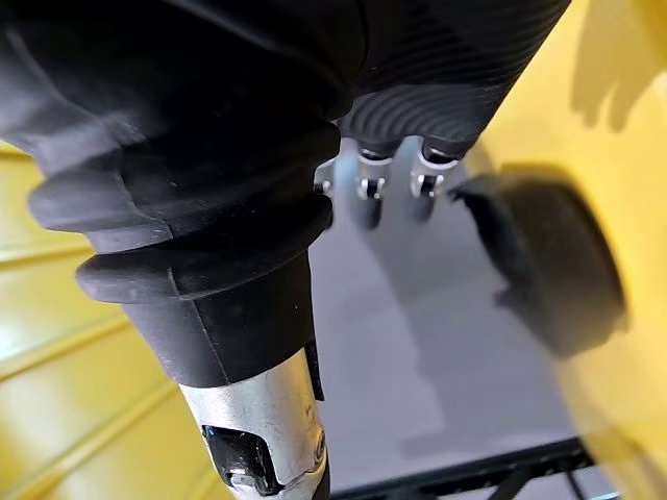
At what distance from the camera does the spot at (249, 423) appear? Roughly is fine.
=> 9 cm.
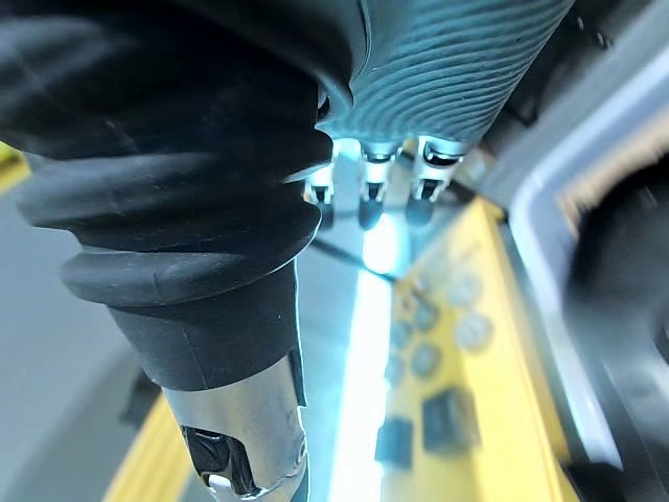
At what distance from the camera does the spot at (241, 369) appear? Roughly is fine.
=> 7 cm.
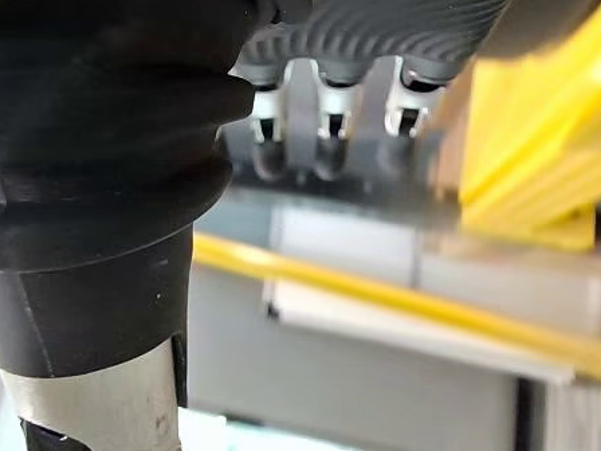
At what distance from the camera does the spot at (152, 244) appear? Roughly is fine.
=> 6 cm.
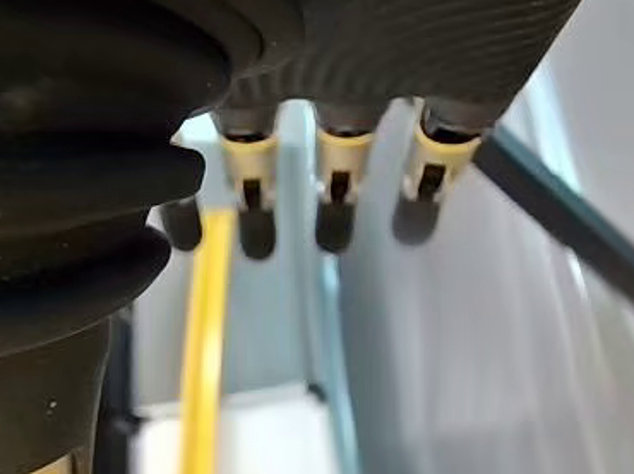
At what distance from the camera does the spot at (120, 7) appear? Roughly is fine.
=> 5 cm.
